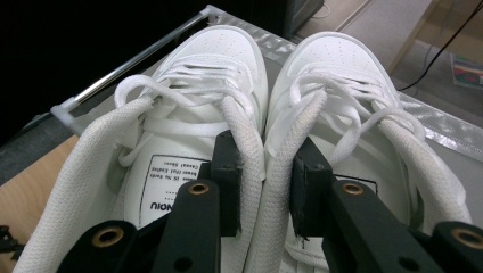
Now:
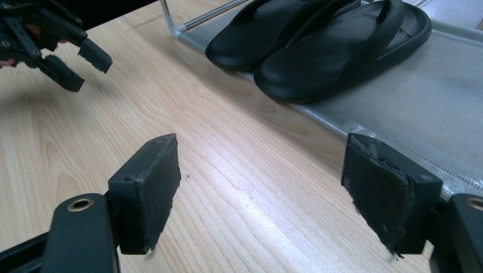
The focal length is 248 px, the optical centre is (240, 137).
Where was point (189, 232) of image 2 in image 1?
out of view
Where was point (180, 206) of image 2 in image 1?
out of view
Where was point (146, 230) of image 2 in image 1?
on the gripper
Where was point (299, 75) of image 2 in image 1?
out of view
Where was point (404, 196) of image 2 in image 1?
on the gripper
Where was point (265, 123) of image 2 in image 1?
out of view
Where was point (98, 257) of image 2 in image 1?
on the gripper
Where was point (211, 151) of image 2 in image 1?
out of view
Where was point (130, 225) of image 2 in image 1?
on the gripper
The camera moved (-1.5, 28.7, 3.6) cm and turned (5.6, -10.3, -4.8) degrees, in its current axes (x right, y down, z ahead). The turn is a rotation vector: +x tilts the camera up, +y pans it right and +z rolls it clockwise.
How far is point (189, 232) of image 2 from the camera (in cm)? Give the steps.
Match in image 1: out of view, so can't triangulate
Estimated depth ≈ 20.9 cm
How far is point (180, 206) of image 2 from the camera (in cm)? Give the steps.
Match in image 1: out of view, so can't triangulate
Estimated depth ≈ 22.5 cm
